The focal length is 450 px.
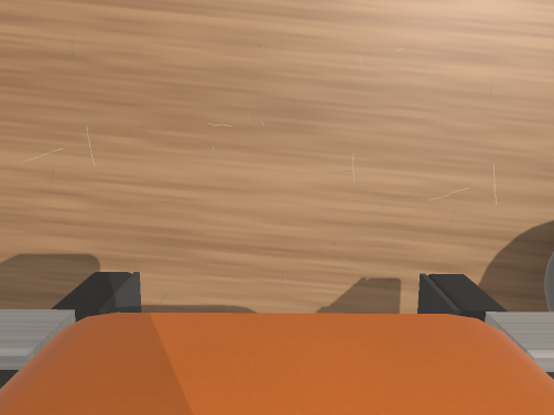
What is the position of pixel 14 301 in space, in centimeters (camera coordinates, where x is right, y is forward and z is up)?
(-10.1, 17.8, -3.6)

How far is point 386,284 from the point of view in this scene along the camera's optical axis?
0.580 feet

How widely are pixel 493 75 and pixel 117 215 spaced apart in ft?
0.484

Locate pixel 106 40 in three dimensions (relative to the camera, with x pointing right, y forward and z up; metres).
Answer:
(-0.060, 0.159, 0.059)

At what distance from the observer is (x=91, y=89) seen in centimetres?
16.3

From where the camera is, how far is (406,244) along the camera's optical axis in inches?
6.84

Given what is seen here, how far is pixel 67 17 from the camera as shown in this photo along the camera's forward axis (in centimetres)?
15.8

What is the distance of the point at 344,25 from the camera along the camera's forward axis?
0.158 metres

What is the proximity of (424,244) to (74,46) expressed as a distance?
0.147 meters

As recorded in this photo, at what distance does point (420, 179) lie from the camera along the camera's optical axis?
169mm

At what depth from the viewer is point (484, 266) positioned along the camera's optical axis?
0.175 meters

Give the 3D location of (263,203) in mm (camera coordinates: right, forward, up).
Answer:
(-5, 171, 2)

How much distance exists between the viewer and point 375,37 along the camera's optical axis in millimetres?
159

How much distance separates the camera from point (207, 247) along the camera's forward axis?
17.4 centimetres

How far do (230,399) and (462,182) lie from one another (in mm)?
142
